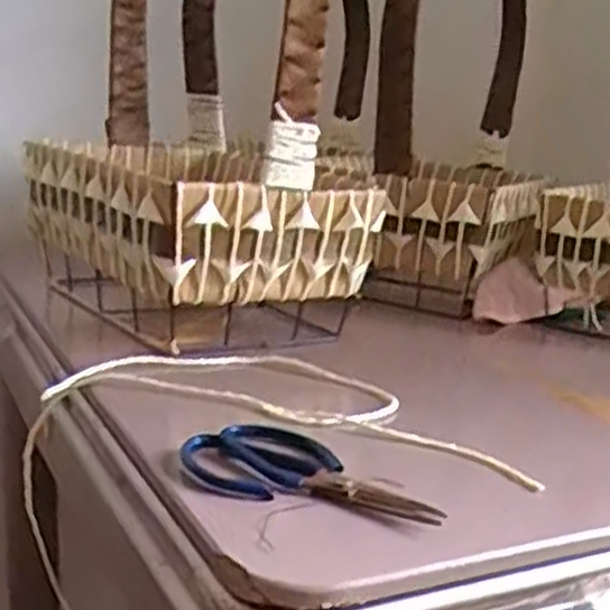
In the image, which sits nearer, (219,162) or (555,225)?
(555,225)

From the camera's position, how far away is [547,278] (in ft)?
3.260

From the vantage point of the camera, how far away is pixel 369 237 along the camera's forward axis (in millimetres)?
851

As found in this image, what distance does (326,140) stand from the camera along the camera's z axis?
141.0cm

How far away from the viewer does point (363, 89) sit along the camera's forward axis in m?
1.423

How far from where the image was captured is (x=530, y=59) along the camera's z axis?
2.274m

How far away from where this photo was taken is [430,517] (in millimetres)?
479

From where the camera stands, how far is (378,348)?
1.035 metres

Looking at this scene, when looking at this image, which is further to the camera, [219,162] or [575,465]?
[219,162]

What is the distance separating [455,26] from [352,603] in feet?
3.010

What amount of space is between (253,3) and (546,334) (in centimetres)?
53.4

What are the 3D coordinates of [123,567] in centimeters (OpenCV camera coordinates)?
(-31.2, 45.9, 154.1)

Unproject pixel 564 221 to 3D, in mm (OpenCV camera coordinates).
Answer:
(287, -91, 972)

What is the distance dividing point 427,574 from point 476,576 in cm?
3.3

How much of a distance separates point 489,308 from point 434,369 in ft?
0.316

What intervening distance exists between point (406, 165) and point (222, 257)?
0.312m

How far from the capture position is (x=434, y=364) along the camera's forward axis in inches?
40.14

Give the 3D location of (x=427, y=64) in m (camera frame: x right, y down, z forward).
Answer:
(0.164, -0.311, 1.195)

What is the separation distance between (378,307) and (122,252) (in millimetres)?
351

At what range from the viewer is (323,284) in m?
0.841
